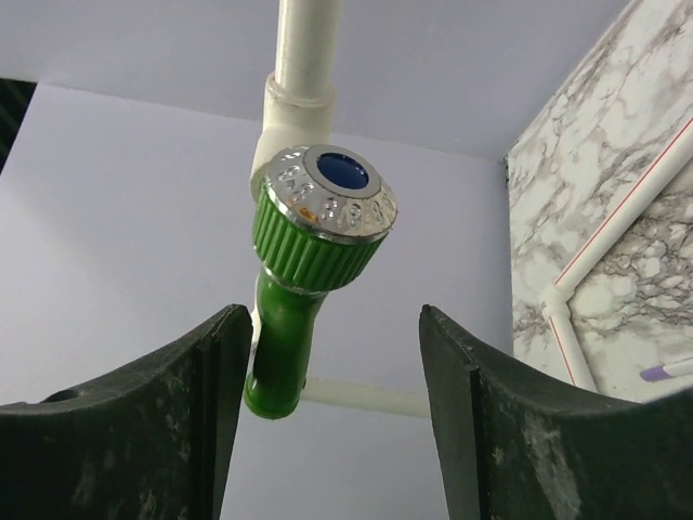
nearest to cam (pixel (152, 379)|pixel (635, 245)) = pixel (152, 379)
pixel (152, 379) ↔ pixel (364, 104) distance (centimetres) = 77
nearer of pixel (364, 104) and pixel (546, 477) = pixel (546, 477)
depth of pixel (426, 241) (centimetres) = 81
